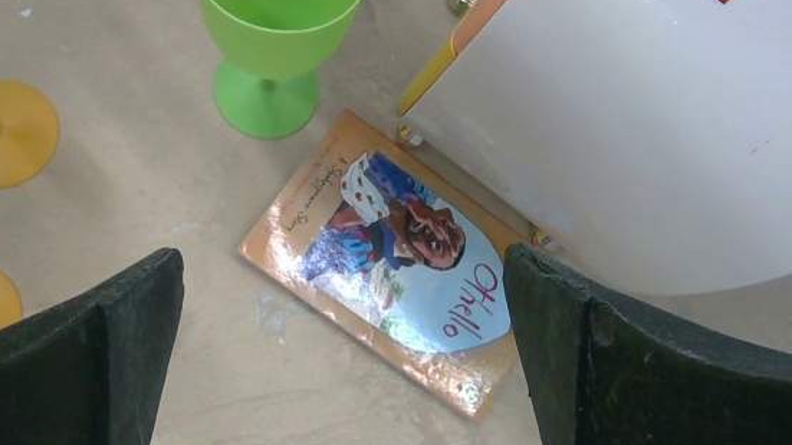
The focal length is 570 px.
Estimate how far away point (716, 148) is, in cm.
21.4
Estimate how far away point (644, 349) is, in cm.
7.9
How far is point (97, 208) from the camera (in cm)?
37.3
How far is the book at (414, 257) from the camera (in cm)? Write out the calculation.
True span ~ 12.9 cm
Edge pixels: (355, 339), (461, 194)
Span in pixels = sqrt((461 - 355)**2 + (339 - 194)**2) = 180 px
Depth = focal length * true span / span in pixels = 570 * 12.9 / 180 = 40.9 cm
